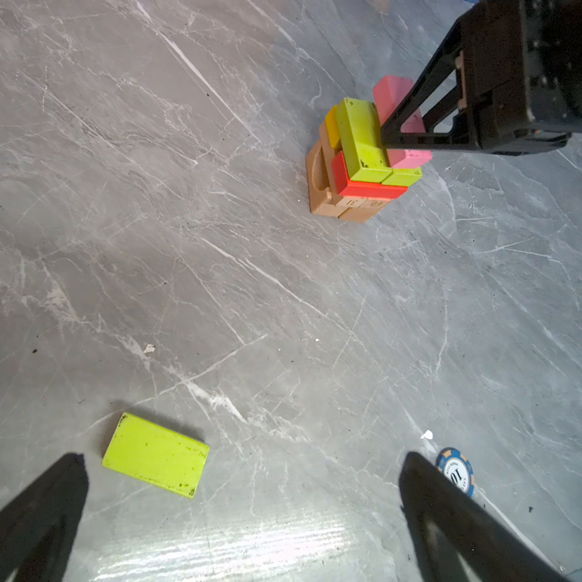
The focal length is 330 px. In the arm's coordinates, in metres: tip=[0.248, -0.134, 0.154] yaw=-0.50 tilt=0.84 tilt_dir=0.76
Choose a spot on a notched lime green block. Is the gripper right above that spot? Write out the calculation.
Notched lime green block: at (150, 453)
Going straight down, the gripper lands at: (175, 434)
Offset right in the picture: about -0.015 m
Offset up in the picture: about -0.010 m
Picture right, in the arm's axes = (cos(yaw), sin(yaw)) = (cos(-0.50), sin(-0.50)) = (0.878, -0.479)
Picture up, in the arm's axes = (-sin(yaw), cos(yaw)) = (0.479, 0.878)
Move = offset right * picture right + offset up * picture up = -0.015 * (0.878, -0.479) + (-0.010) * (0.479, 0.878) = (-0.018, -0.002) m
Goal = tip + move = (0.248, -0.134) + (-0.018, -0.002) = (0.230, -0.136) m
Length of the move = sqrt((-0.018)^2 + (-0.002)^2) = 0.018 m
Lined up (within 0.02 m)? 0.018 < 0.02, so yes
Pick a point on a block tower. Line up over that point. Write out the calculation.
Block tower: at (360, 174)
Going straight down, the gripper lands at: (175, 434)
Offset right in the picture: about 0.119 m
Offset up in the picture: about 0.170 m
Picture right, in the arm's axes = (cos(yaw), sin(yaw)) = (cos(-0.50), sin(-0.50)) = (0.878, -0.479)
Picture up, in the arm's axes = (-sin(yaw), cos(yaw)) = (0.479, 0.878)
Move = offset right * picture right + offset up * picture up = 0.119 * (0.878, -0.479) + 0.170 * (0.479, 0.878) = (0.186, 0.092) m
Goal = tip + move = (0.248, -0.134) + (0.186, 0.092) = (0.434, -0.042) m
Length of the move = sqrt(0.186^2 + 0.092^2) = 0.208 m
Lined up before the move (within 0.02 m)? 0.208 >= 0.02, so no
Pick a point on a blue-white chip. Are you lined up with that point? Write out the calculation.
Blue-white chip: at (454, 463)
Going straight down, the gripper lands at: (175, 434)
Offset right in the picture: about 0.243 m
Offset up in the picture: about -0.031 m
Picture right, in the arm's axes = (cos(yaw), sin(yaw)) = (cos(-0.50), sin(-0.50)) = (0.878, -0.479)
Picture up, in the arm's axes = (-sin(yaw), cos(yaw)) = (0.479, 0.878)
Move = offset right * picture right + offset up * picture up = 0.243 * (0.878, -0.479) + (-0.031) * (0.479, 0.878) = (0.199, -0.144) m
Goal = tip + move = (0.248, -0.134) + (0.199, -0.144) = (0.447, -0.278) m
Length of the move = sqrt(0.199^2 + (-0.144)^2) = 0.246 m
Lined up (within 0.02 m)? 0.246 >= 0.02, so no
